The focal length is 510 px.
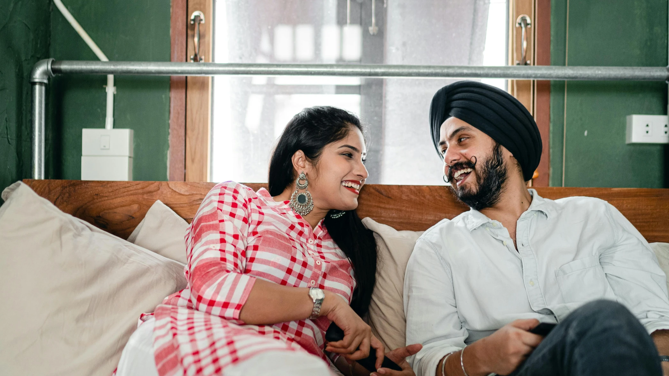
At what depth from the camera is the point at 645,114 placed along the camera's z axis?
1.89m

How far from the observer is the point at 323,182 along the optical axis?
136 centimetres

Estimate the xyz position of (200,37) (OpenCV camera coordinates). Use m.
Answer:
(-0.49, -0.56, 1.88)

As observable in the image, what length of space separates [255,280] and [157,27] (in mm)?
1257

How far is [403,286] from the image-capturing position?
4.25 feet

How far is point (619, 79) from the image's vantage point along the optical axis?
1.72 meters

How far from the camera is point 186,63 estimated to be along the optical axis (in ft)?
5.26

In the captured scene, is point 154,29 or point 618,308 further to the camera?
point 154,29

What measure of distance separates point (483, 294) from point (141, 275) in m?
0.79

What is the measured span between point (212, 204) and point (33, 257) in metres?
0.38

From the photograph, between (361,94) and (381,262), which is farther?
(361,94)

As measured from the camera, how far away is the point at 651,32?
74.3 inches

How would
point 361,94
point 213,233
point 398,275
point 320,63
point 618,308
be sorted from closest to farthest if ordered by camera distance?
1. point 618,308
2. point 213,233
3. point 398,275
4. point 320,63
5. point 361,94

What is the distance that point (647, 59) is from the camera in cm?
189

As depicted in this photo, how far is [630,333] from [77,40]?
1.90 meters

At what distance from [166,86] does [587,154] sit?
5.11ft

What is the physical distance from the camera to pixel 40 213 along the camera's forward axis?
1.11 meters

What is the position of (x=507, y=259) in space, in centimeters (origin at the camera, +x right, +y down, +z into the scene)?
(41, 17, 124)

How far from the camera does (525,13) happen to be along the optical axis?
1920 mm

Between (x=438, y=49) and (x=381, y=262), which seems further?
(x=438, y=49)

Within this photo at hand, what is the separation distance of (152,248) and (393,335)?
26.3 inches

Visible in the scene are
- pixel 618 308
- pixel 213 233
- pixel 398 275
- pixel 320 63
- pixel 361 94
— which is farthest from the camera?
pixel 361 94

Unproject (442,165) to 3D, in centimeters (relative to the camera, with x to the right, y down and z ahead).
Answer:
(40, -8, 190)
